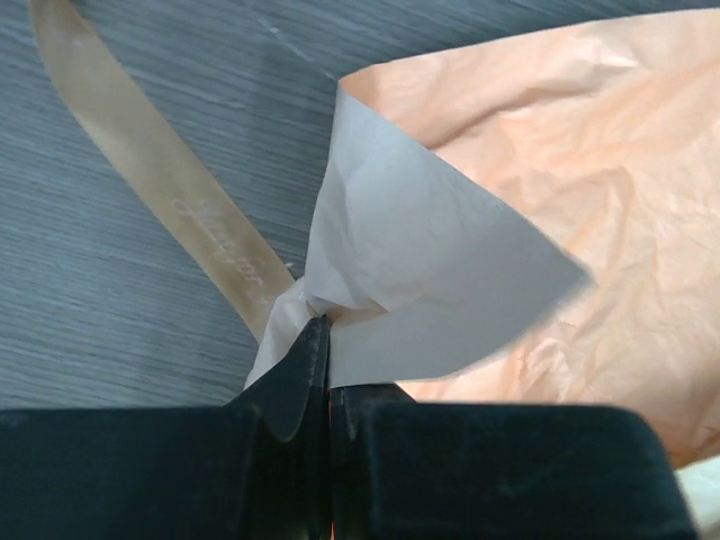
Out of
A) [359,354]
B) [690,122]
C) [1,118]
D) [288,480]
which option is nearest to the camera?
[288,480]

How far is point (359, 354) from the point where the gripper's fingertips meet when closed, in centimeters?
3.7

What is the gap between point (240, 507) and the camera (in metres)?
0.03

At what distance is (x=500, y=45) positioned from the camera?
0.585ft

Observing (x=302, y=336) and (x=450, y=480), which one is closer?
(x=450, y=480)

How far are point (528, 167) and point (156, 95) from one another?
14.2 cm

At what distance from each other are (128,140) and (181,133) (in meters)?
0.02

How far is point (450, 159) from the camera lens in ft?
0.60

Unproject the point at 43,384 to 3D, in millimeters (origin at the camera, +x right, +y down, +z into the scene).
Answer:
(-126, 45, 185)

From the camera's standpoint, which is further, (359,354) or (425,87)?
(425,87)

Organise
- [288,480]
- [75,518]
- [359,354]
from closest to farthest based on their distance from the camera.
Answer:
[75,518], [288,480], [359,354]

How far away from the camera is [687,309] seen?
0.724 feet

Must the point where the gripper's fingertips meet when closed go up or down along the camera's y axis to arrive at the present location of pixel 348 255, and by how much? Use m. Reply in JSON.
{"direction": "up", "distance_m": 0.023}

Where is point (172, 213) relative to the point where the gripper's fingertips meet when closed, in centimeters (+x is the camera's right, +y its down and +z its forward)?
(-5.9, -4.0, 3.0)

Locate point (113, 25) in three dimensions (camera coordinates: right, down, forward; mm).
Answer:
(-86, -85, 163)

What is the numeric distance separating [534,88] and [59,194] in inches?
7.08

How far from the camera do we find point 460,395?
204 mm

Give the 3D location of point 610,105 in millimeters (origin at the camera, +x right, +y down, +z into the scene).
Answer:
(95, -63, 190)

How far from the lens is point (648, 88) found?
7.51 inches

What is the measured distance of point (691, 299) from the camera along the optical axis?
0.722 feet

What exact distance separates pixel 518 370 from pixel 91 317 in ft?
0.57

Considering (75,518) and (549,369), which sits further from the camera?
(549,369)

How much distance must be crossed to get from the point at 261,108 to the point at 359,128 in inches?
1.53

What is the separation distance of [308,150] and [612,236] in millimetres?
130

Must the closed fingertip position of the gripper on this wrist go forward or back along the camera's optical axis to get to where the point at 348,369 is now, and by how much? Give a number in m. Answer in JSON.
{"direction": "back", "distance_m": 0.047}

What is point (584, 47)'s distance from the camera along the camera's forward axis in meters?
0.18

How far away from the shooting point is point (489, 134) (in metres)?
0.18
